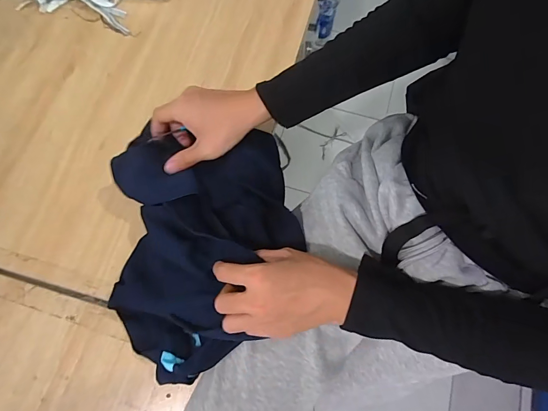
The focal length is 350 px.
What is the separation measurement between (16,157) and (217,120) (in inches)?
13.81

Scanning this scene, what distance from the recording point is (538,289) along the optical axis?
1.258 feet

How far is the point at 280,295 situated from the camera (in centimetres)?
35.5

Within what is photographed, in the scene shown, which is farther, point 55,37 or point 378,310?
point 55,37

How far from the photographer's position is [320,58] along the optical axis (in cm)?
44.4

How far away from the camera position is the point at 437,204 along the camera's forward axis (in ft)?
1.31

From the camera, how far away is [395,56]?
0.43 m

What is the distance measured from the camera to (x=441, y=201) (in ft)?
1.29

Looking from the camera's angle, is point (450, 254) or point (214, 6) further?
point (214, 6)

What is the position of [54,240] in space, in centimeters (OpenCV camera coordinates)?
(-31.4, 5.1, 49.8)

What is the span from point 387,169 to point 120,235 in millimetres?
378

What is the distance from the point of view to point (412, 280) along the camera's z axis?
15.24 inches

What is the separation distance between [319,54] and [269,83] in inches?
2.88

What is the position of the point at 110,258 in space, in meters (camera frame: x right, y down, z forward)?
(-0.230, 0.075, 0.489)

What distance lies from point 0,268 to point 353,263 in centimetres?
47.9

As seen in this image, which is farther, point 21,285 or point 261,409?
point 21,285

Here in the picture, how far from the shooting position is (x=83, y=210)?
1.685 feet

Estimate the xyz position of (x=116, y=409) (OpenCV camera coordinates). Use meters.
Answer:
(-0.197, 0.255, 0.434)

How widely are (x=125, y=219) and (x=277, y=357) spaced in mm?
285

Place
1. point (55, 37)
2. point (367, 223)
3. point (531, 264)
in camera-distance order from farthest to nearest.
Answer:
point (55, 37), point (367, 223), point (531, 264)

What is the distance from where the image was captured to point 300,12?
2.079ft

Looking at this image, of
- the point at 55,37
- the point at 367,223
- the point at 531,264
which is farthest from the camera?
the point at 55,37

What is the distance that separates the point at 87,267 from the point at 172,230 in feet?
0.47
